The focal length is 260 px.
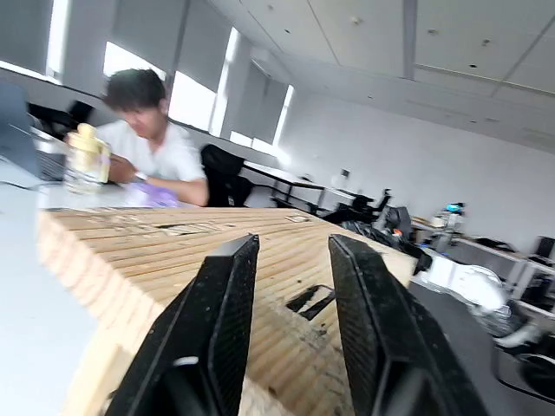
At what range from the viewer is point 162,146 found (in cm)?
96.8

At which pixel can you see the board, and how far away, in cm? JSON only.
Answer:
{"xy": [166, 251], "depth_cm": 13.1}

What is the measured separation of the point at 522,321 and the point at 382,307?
0.47m

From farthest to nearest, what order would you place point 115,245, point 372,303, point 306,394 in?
point 115,245 → point 306,394 → point 372,303

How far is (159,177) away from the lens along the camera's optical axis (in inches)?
38.49

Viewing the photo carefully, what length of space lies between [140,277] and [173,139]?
39.03 inches

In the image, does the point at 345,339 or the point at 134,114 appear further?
the point at 134,114

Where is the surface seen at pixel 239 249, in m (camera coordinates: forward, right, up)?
(0.079, -0.013, -0.008)

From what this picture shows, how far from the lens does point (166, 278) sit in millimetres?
113

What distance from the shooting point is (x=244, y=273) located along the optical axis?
0.258 ft

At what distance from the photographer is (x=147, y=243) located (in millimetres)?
132

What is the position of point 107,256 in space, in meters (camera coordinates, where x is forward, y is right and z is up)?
(0.119, -0.080, -0.015)

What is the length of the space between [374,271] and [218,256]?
1.69 inches

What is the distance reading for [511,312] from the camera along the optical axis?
389 millimetres

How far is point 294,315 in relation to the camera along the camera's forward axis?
4.91 inches

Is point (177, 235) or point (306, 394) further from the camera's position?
point (177, 235)

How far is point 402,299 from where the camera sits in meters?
0.06

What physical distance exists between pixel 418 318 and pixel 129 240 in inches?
5.08
